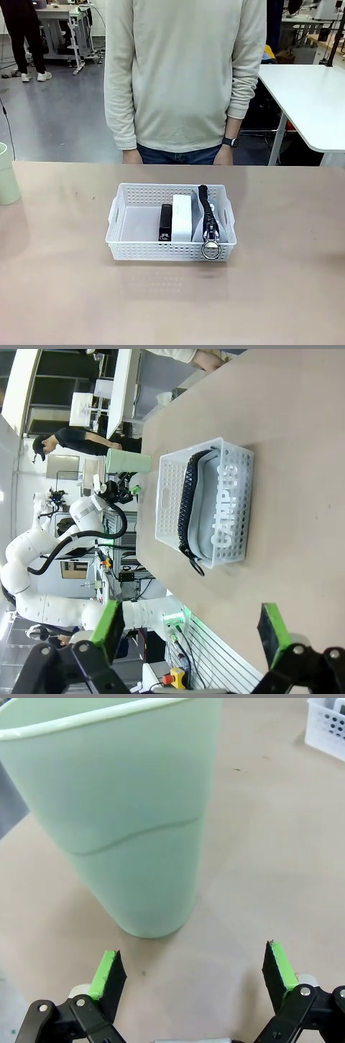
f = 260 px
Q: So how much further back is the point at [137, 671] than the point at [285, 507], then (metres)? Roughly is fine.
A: About 2.49m
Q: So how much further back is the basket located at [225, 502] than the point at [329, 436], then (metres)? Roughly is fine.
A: About 0.13m
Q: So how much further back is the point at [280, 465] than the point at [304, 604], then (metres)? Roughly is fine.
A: About 0.05m
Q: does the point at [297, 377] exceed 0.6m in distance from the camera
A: No
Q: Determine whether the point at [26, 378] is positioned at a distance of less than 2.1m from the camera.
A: No
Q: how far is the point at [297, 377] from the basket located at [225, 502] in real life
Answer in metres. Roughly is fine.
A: About 0.24m
